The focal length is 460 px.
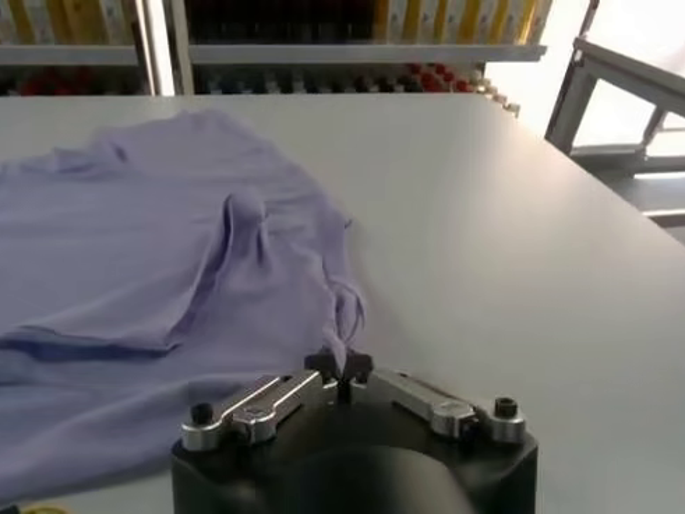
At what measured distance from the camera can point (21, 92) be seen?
107.2 cm

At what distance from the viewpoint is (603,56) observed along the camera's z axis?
978 mm

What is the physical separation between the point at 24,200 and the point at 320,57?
850 mm

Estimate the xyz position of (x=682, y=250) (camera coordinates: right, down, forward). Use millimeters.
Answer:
(280, -5, 387)

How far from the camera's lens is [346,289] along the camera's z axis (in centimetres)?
28.7

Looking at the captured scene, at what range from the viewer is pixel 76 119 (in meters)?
0.51

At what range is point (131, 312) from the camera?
271 mm

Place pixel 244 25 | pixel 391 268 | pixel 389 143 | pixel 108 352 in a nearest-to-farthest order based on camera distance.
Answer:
pixel 108 352
pixel 391 268
pixel 389 143
pixel 244 25

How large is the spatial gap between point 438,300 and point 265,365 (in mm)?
130

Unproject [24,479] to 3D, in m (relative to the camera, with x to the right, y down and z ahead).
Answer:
(-0.155, 0.108, 0.217)

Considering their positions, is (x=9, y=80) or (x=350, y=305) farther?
(x=9, y=80)

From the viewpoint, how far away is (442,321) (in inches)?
11.99

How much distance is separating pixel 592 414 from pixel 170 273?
0.870 ft

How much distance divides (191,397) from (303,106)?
43.0 centimetres

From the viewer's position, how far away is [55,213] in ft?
1.18

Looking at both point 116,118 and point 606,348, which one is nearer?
point 606,348

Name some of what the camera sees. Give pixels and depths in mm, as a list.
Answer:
- shirt (348,310): 277 mm

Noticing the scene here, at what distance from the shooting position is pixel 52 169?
41.2 centimetres
